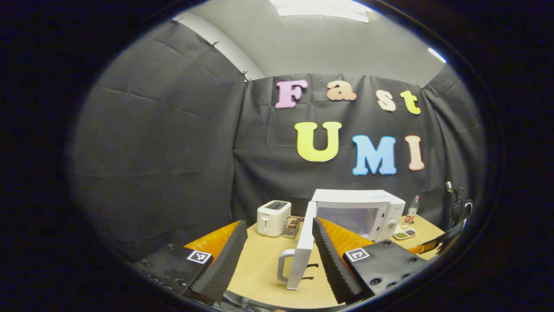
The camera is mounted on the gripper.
Quick sanity check: the white toaster at (273, 212) more than 800 mm out from the camera?
[1] Yes [2] No
Answer:
[2] No
Which is further off, the point at (311, 69) or the small rack at (293, 226)?
[1] the point at (311, 69) [2] the small rack at (293, 226)
Answer:
[1] the point at (311, 69)
Could you estimate how far the door at (301, 255) is from the camera?
[1] 323 mm [2] 194 mm
Answer:
[2] 194 mm
Which is nearer to the camera, would you say: the point at (187, 192) or the point at (289, 190)?
[1] the point at (187, 192) [2] the point at (289, 190)
Answer:
[1] the point at (187, 192)
Report the depth value at the point at (182, 134).
[1] 676 mm [2] 426 mm [3] 1074 mm
Answer:
[1] 676 mm
I'd like the distance from the camera to the point at (272, 247).
[1] 129 mm [2] 263 mm [3] 63 mm [4] 535 mm
Answer:
[4] 535 mm
What's the depth of the point at (287, 110) in this frame?
[1] 5018 mm [2] 1120 mm [3] 2371 mm [4] 10620 mm
Answer:
[2] 1120 mm
